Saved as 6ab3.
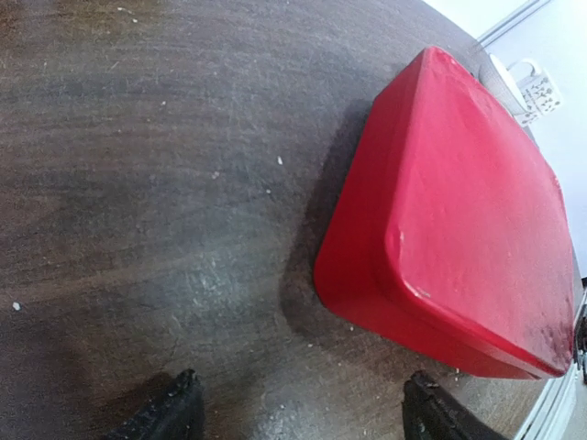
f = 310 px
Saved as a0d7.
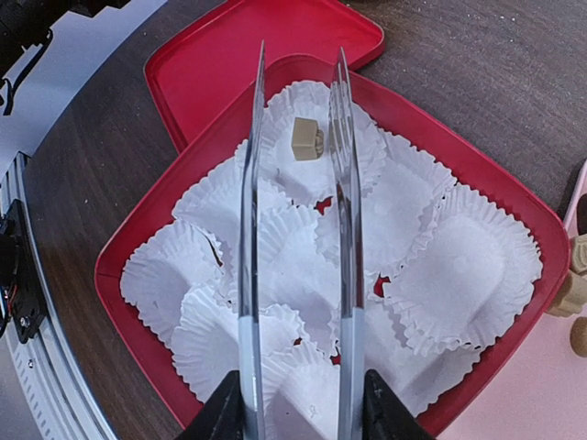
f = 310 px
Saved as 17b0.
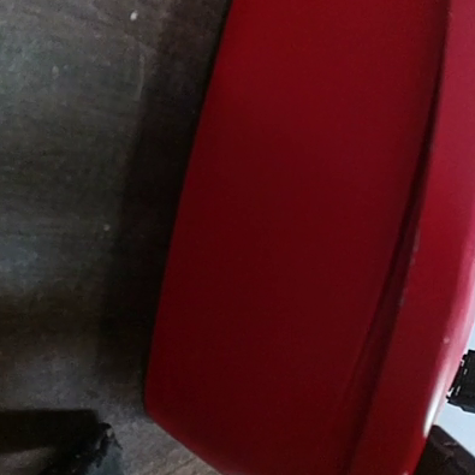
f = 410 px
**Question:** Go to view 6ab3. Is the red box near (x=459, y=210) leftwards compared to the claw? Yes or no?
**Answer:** No

